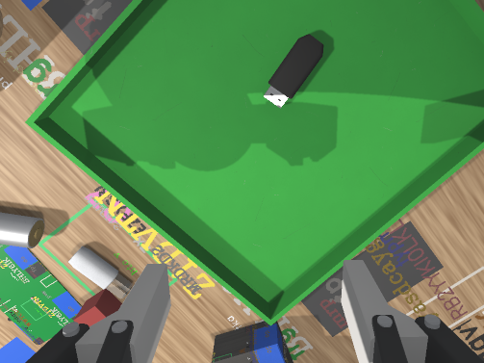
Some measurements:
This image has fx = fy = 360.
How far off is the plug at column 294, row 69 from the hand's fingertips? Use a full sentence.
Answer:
The Euclidean distance from the gripper fingertips to the plug at column 294, row 69 is 0.136 metres.
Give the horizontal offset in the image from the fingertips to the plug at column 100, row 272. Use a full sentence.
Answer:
The lateral offset of the plug at column 100, row 272 from the gripper fingertips is 0.117 metres left.
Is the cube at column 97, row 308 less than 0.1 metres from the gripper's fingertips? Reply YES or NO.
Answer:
NO
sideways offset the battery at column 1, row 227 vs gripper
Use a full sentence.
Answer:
The lateral offset of the battery at column 1, row 227 from the gripper fingertips is 0.176 metres left.
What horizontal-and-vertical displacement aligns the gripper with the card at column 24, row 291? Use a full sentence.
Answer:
To face the card at column 24, row 291 head-on, the hand should translate 0.184 metres left and 0.093 metres down.
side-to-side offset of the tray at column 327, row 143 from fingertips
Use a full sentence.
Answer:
Measured left/right from the fingertips, the tray at column 327, row 143 sits 0.049 metres right.
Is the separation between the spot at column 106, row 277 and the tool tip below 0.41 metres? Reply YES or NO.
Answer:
YES
